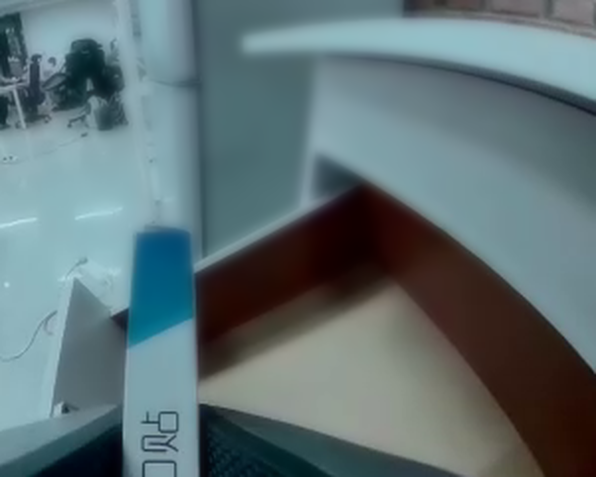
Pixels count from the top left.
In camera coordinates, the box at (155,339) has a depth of 8cm.
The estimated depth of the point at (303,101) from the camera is 64cm.
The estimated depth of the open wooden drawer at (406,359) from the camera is 26cm.
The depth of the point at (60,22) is 292cm.
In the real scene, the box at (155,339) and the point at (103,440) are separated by 4cm, point to point.
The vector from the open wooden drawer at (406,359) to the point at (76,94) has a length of 441cm.
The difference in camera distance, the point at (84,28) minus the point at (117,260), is 211cm.
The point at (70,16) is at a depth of 296cm.
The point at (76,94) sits 296cm from the camera.
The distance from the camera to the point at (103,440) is 6cm.
